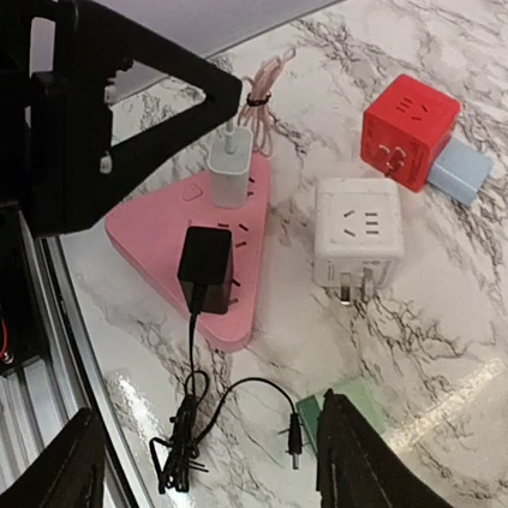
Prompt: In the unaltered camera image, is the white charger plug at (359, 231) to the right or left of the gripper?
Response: right

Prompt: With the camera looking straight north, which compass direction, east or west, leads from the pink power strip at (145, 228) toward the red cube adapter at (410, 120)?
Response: east

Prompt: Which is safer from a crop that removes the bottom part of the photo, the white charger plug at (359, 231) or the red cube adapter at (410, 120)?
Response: the red cube adapter

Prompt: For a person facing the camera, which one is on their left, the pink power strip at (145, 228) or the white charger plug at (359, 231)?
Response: the white charger plug

